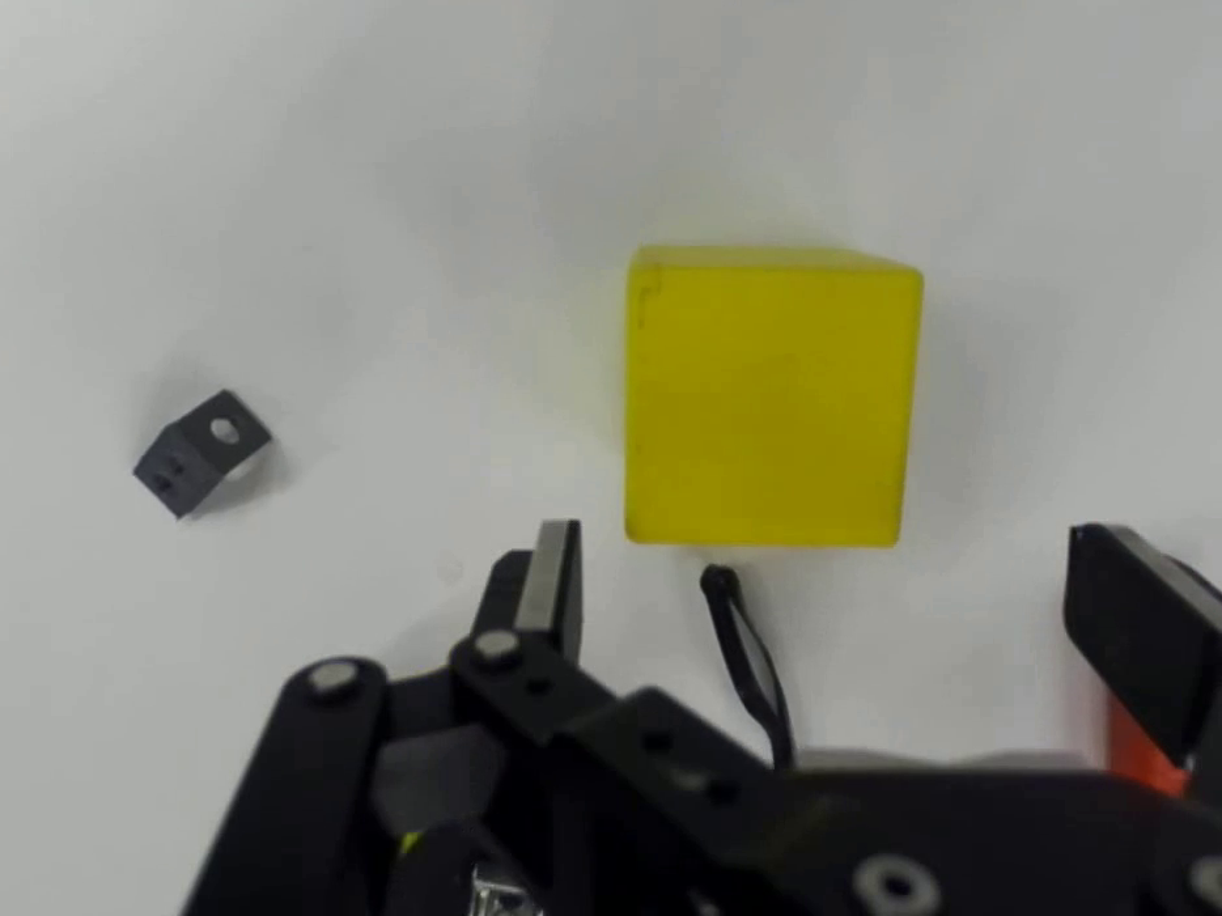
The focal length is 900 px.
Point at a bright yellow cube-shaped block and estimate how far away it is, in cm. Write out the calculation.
Location: (771, 329)
Opposite edges: (626, 394), (910, 398)
Size in pixels = √((910 − 626)² + (398 − 394)²) = 284 px
Real size ≈ 4.9 cm
Distance = focal length × real size / size in pixels = 900 × 4.9 / 284 = 15.5 cm
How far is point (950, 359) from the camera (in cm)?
20.2
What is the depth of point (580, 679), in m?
0.108
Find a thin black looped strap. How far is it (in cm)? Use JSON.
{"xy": [766, 698], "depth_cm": 22.0}
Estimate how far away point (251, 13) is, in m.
0.183
